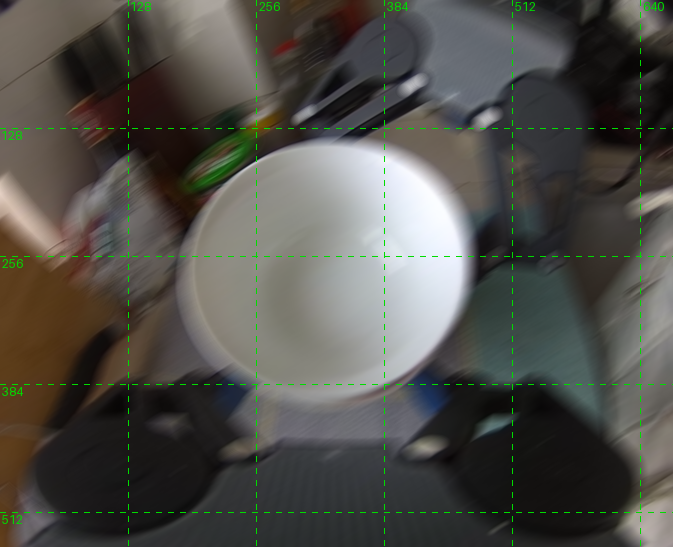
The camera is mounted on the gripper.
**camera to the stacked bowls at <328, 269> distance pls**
roughly 15.0 centimeters

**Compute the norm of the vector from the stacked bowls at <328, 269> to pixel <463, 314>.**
roughly 13.8 centimeters

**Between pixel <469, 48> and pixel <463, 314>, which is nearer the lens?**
pixel <469, 48>

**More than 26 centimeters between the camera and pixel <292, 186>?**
no

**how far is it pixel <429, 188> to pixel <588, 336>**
roughly 19.4 centimeters

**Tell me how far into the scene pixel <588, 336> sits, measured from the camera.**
roughly 18.6 centimeters

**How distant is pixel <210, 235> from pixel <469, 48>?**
roughly 14.4 centimeters

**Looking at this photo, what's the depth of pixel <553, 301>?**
roughly 21.4 centimeters

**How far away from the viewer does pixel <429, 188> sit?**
roughly 12.2 centimeters

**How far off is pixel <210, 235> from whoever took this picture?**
roughly 12.5 centimeters

